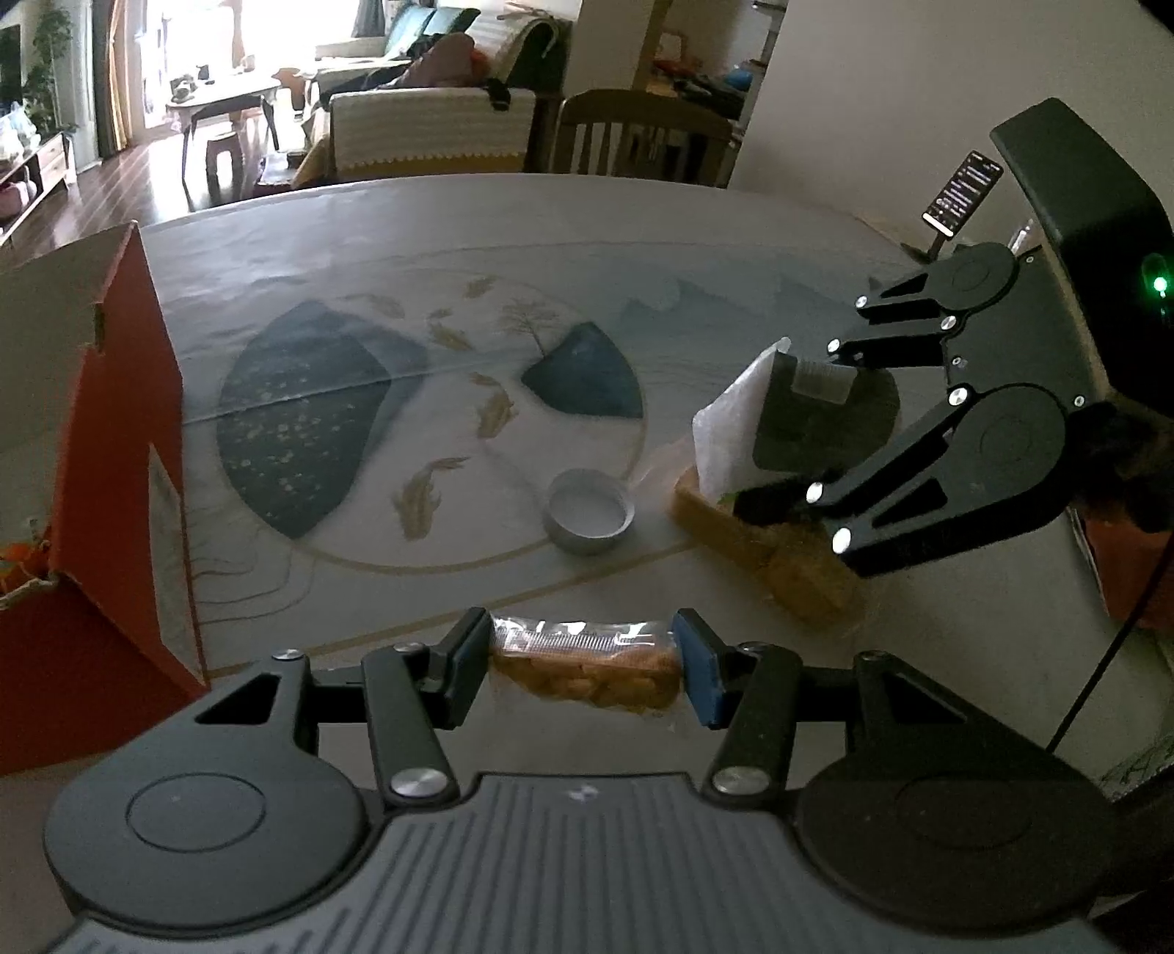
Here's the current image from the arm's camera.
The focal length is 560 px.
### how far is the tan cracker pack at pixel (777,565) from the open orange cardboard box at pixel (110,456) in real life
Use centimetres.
around 26.4 centimetres

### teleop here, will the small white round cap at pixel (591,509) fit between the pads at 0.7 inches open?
no

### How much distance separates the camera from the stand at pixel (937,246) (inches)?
around 26.4 inches

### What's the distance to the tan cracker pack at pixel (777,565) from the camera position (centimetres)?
around 23.5 centimetres

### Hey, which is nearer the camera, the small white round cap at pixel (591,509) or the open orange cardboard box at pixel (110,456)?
the open orange cardboard box

